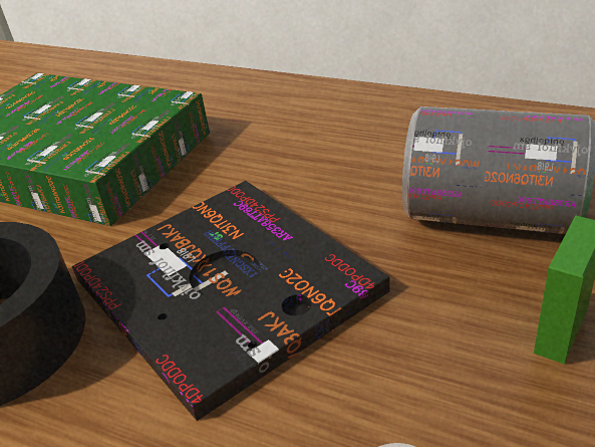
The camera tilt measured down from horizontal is 36 deg.
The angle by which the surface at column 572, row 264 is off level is 0 deg.
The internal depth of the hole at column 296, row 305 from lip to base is 7 millimetres.
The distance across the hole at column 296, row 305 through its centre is 17 millimetres.
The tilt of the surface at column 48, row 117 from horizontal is 0 deg.
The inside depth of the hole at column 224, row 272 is 5 millimetres.
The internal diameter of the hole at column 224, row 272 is 44 millimetres.
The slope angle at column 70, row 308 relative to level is 90 deg.
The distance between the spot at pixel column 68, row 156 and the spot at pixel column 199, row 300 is 176 millimetres.
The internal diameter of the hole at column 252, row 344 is 5 millimetres.
